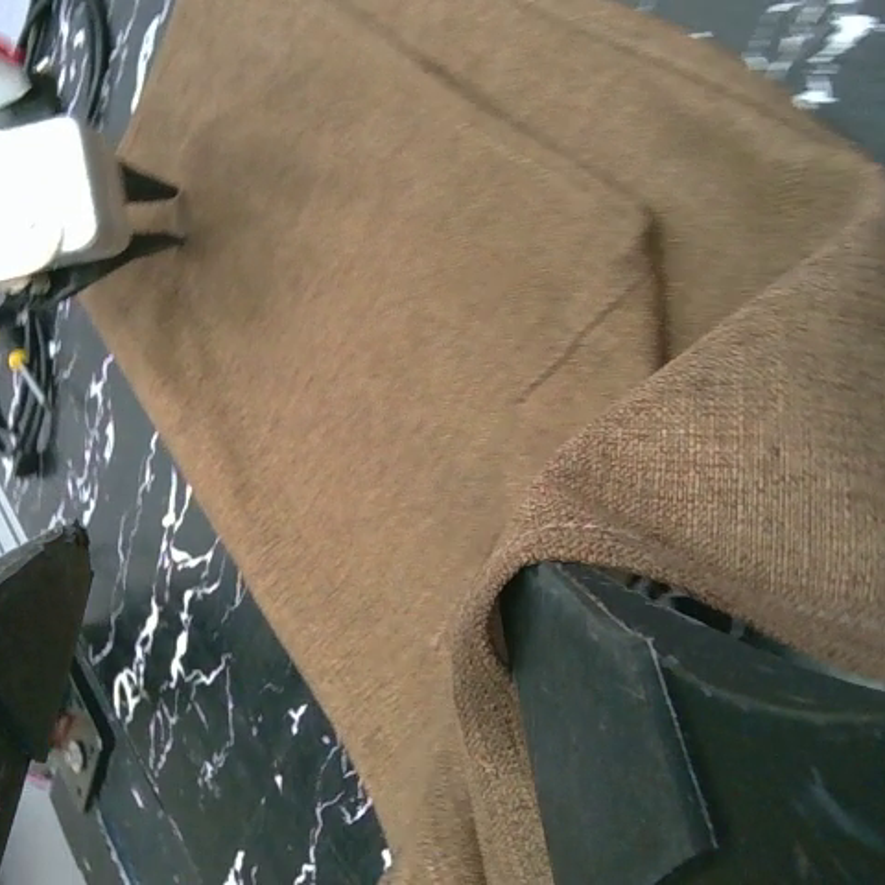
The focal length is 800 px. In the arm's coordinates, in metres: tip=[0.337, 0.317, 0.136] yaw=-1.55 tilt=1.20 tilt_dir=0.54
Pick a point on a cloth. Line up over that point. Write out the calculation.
Cloth: at (515, 336)
Spot straight below the gripper: (632, 529)
Gap right in the image ≈ -0.037 m
Gap up in the image ≈ 0.060 m
Image right, in the arm's axes = (cos(yaw), sin(yaw)) = (cos(-1.55), sin(-1.55)) = (0.021, -1.000)
Image up, in the arm's axes = (-sin(yaw), cos(yaw)) = (1.000, 0.021)
Move = gap right · image right + gap up · image up = -0.037 · (0.021, -1.000) + 0.060 · (1.000, 0.021) = (0.059, 0.038) m
Goal = tip + move = (0.337, 0.317) + (0.059, 0.038) = (0.396, 0.355) m
Length of the move = √(0.059² + 0.038²) = 0.070 m
Lined up before moving (within 0.02 m)? 0.070 ≥ 0.02, so no
